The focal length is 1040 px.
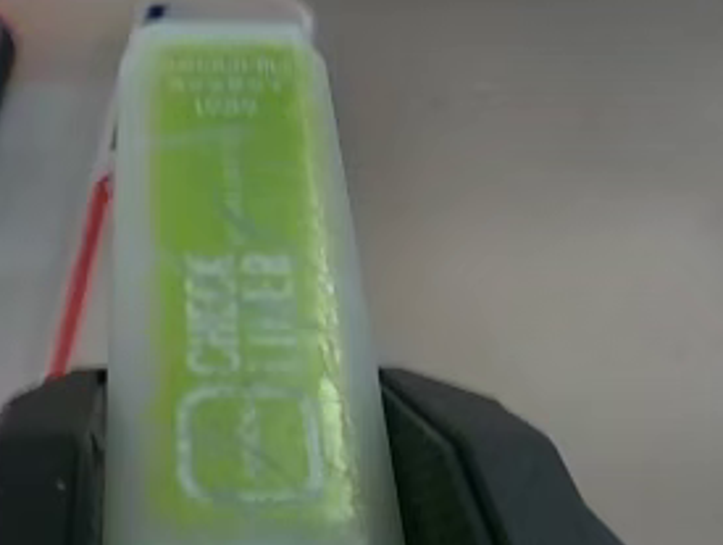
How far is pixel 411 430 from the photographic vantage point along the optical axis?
0.08m

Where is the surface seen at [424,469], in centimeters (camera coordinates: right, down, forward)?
(0.5, 1.5, 8.1)

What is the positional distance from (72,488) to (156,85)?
56mm

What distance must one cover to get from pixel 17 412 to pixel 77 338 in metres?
0.10

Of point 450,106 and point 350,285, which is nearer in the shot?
point 350,285

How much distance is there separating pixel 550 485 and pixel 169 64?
0.07 metres

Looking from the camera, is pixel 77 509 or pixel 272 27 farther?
pixel 272 27

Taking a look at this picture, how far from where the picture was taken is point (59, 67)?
243 millimetres

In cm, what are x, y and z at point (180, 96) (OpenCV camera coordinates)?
(-2.0, -1.9, 11.3)

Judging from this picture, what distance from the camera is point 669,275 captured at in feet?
0.69

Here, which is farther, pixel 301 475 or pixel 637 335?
pixel 637 335

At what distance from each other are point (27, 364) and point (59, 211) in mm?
41

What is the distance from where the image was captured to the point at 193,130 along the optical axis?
10.9 cm

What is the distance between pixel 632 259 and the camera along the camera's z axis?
21.4cm

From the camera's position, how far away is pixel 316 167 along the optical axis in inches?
4.21

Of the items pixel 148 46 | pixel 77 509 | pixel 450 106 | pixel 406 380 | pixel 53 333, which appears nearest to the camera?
pixel 77 509

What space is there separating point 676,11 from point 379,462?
0.731 ft

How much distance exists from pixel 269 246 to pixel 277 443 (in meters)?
0.02

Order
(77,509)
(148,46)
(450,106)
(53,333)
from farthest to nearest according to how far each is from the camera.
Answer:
(450,106) → (53,333) → (148,46) → (77,509)

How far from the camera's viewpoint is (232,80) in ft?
0.38

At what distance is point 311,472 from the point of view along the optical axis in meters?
0.08

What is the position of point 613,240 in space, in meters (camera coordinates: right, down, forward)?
(0.048, -0.006, 0.217)

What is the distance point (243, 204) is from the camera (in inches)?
3.99
